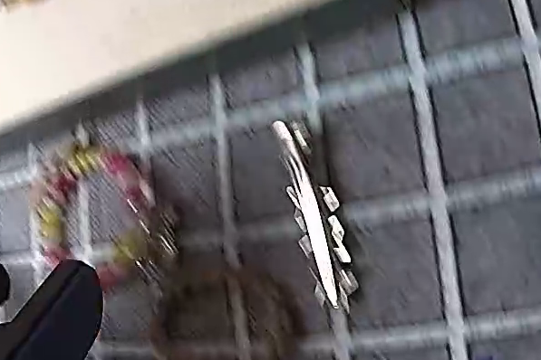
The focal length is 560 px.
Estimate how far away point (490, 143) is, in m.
0.173
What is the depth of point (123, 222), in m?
0.222
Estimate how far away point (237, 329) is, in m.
0.193
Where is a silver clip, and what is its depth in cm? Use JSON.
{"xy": [315, 206], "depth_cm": 18.8}
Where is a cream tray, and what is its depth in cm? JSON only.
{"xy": [134, 26], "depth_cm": 23.6}
